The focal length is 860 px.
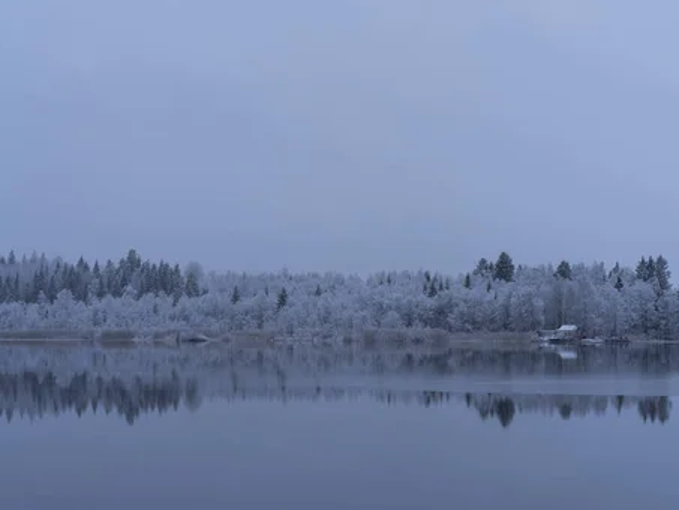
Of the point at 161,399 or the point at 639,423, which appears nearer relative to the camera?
the point at 639,423

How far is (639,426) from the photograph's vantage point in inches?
1025

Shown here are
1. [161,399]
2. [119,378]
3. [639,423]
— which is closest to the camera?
[639,423]

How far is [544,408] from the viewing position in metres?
30.3

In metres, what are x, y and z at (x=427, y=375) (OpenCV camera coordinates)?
(4.72, 6.44, 46.00)

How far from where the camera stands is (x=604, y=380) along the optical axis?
139 ft

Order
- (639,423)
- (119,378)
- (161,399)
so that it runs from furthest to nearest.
(119,378), (161,399), (639,423)

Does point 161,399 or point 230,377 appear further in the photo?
point 230,377

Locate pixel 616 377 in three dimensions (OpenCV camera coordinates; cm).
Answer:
(1429, 630, 4427)

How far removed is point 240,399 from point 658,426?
50.8 feet

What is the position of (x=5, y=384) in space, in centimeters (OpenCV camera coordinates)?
(-1545, 600, 4020)

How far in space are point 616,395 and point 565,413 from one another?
6.62m

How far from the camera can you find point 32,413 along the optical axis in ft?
97.8

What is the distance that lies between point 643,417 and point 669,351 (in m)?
49.7

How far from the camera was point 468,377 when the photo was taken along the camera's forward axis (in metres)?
44.2

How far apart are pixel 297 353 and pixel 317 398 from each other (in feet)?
133

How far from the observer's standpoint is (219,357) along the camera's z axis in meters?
66.0

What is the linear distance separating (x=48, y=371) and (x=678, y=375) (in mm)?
34327

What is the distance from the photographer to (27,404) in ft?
106

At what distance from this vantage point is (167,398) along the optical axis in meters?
33.7

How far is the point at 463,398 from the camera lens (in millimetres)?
33671

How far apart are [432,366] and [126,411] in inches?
1095
